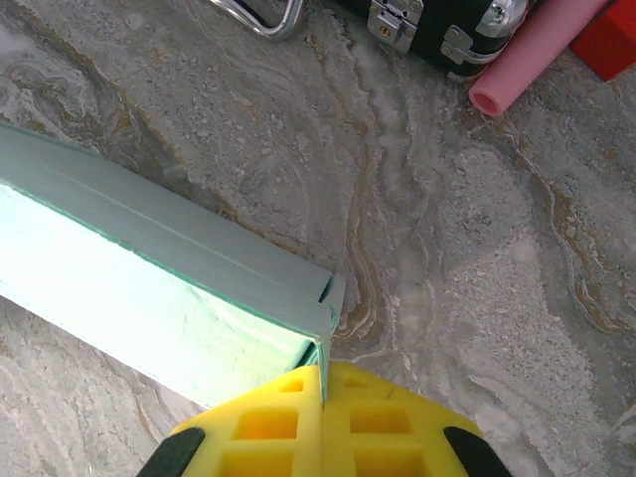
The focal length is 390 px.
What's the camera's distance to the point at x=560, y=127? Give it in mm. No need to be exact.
The camera depth at the point at x=560, y=127 is 218 millimetres.
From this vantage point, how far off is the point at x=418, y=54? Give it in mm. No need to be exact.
Looking through the camera, the point at x=418, y=54 is about 210 millimetres away.
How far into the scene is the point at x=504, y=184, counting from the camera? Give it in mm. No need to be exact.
Seen from the camera, the point at x=504, y=184 lies at a depth of 216 millimetres.
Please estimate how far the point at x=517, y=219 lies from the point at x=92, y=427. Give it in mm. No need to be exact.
The segment joining the point at x=517, y=219 and the point at x=92, y=427 has a length of 259 millimetres.
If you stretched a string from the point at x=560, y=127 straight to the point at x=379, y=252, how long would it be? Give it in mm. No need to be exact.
Taking depth into account, the point at x=560, y=127 and the point at x=379, y=252 are 126 millimetres apart.
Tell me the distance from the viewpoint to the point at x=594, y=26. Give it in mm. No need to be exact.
The camera sees the point at x=594, y=26 at a depth of 201 millimetres.
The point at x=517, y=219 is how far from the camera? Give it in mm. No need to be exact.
The camera depth at the point at x=517, y=219 is 214 millimetres.
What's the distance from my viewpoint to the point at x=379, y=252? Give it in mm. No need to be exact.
The point at x=379, y=252 lies at roughly 214 millimetres from the camera.
